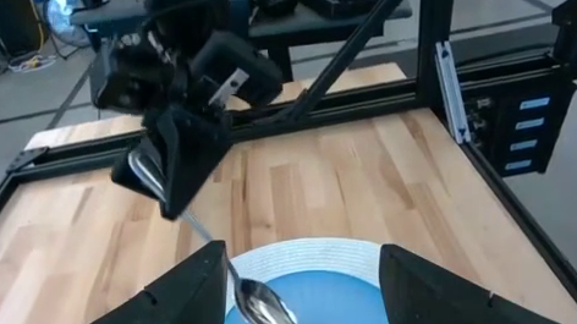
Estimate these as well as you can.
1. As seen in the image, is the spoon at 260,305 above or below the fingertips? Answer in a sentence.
The spoon at 260,305 appears below the fingertips in the image.
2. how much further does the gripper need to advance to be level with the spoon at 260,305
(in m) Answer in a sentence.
To be level with the spoon at 260,305, the gripper must still advance 0.14 m.
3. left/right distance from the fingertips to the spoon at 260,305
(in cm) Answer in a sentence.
Lining my fingers up with the spoon at 260,305 takes a sideways move of 2 cm left.
